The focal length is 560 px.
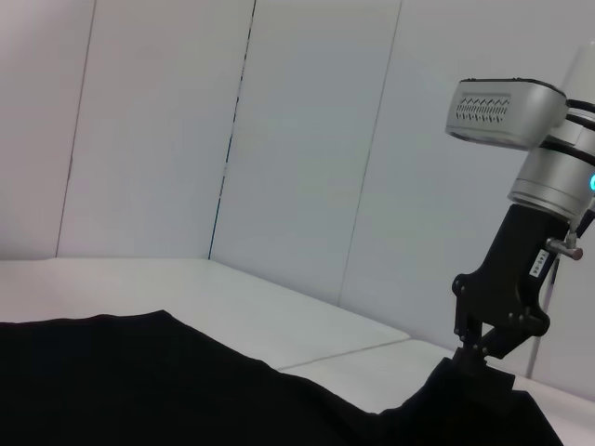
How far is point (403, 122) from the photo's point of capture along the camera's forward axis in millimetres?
1082

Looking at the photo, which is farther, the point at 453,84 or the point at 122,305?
the point at 453,84

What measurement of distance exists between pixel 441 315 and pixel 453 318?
0.074 feet

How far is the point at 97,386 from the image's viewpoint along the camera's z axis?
1.881 feet

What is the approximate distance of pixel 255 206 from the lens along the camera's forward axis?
1.28 meters

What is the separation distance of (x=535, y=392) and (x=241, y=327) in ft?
1.49

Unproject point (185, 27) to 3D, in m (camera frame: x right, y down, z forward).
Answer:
(-0.219, -0.414, 1.185)

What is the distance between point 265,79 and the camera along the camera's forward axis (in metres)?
1.27

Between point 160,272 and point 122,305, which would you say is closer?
point 122,305

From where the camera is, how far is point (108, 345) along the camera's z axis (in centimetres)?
68.5

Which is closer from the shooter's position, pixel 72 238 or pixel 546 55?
pixel 546 55

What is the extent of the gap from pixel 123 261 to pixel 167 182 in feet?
0.64

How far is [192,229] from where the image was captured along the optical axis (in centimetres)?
131.0

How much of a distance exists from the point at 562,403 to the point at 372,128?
23.05 inches

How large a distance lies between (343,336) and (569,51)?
0.59m

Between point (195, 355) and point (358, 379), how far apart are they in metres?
0.22

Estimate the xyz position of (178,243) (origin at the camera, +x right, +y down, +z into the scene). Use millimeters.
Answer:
(-255, 40, 1290)

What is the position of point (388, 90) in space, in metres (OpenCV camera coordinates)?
(0.188, -0.264, 1.102)

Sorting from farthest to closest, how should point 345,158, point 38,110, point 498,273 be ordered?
1. point 345,158
2. point 38,110
3. point 498,273

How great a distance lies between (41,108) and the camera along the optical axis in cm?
100.1

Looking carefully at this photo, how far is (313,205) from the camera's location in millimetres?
1194

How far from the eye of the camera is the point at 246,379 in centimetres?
66.2

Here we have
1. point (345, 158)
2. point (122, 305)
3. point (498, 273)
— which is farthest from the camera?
point (345, 158)
